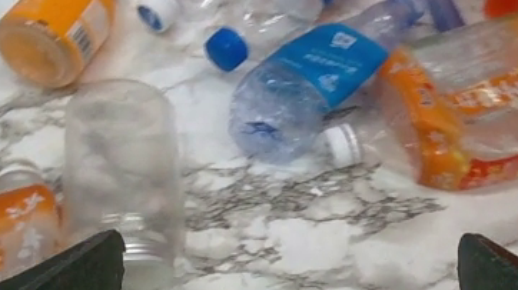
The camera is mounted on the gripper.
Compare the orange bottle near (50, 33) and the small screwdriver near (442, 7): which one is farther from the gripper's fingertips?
small screwdriver
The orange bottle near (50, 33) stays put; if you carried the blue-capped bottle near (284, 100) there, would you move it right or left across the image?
left
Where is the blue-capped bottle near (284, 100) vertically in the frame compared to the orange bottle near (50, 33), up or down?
down
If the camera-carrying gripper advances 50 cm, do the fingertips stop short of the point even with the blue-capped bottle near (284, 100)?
nope
